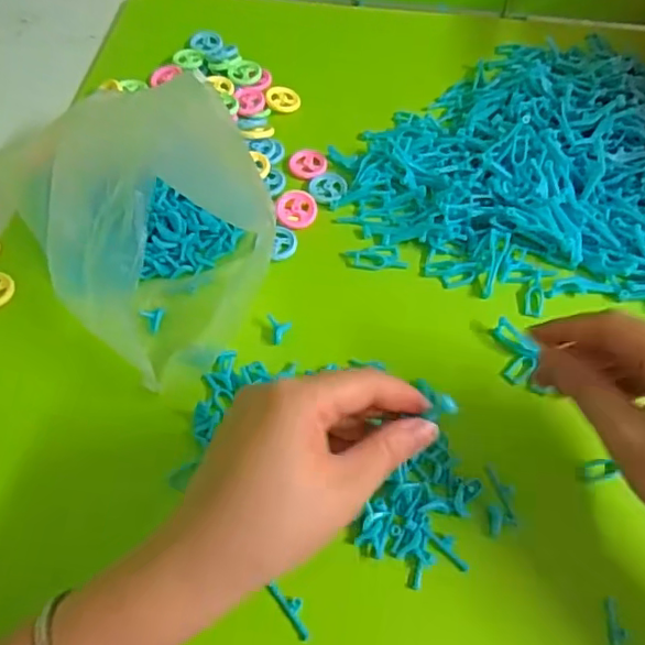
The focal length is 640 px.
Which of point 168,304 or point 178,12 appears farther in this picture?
point 178,12

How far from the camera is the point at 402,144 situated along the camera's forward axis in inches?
19.16

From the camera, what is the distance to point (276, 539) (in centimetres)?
26.1

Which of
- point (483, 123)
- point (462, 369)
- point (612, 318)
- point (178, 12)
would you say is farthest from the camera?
point (178, 12)

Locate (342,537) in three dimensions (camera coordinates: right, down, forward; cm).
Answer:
(1.1, 11.7, 34.7)

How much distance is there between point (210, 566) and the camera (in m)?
0.255

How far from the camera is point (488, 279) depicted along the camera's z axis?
0.438 metres

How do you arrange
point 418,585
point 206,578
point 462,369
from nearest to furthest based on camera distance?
point 206,578, point 418,585, point 462,369

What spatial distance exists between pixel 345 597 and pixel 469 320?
0.191 m

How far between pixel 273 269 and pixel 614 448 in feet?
0.792

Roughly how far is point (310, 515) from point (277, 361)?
0.490 ft

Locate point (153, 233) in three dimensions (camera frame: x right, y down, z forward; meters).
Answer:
(-0.115, -0.060, 0.435)

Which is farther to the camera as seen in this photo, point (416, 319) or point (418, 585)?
point (416, 319)

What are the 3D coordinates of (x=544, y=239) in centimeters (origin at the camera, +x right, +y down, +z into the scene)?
(15.5, -5.8, 44.6)

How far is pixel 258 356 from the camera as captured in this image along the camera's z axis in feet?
1.336

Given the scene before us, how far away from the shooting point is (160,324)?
413 mm

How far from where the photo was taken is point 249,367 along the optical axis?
0.400 meters

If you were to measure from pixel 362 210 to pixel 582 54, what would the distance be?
0.804 ft

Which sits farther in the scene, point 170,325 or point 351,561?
point 170,325

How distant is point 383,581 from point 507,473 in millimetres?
95

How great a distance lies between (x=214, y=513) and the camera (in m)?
0.262

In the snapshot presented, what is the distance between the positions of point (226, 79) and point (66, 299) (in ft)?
0.800

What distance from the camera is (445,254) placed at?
0.450 m
